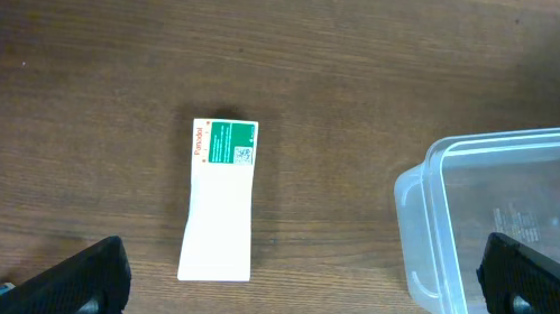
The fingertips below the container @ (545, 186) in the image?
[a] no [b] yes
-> [b]
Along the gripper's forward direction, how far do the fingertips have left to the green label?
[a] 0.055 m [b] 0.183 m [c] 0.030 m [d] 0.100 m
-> [b]
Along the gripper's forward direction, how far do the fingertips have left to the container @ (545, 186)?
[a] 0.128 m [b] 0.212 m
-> [b]
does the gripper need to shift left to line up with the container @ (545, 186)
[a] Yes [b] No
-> [b]
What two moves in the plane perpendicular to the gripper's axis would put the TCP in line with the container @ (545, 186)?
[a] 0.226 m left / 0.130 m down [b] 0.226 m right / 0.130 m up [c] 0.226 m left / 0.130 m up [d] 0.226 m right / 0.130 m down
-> [d]
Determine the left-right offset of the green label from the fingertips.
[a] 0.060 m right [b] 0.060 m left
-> [b]
